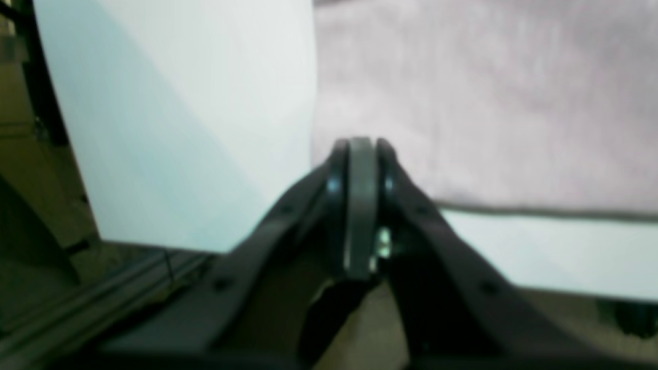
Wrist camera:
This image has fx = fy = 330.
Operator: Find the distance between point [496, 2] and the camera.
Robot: Estimated at 118 millimetres.
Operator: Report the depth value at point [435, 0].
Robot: 127 millimetres from the camera.
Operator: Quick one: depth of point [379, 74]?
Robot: Approximately 145 millimetres.
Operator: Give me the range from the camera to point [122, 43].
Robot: Approximately 213 millimetres.
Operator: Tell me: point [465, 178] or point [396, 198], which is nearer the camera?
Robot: The closer one is point [396, 198].
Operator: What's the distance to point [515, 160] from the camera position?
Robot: It's 127 millimetres away.
